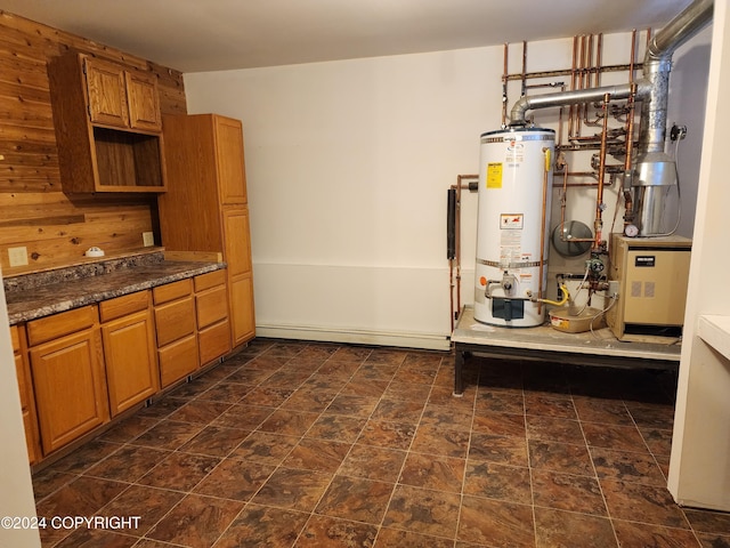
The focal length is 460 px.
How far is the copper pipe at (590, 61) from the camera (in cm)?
337.9
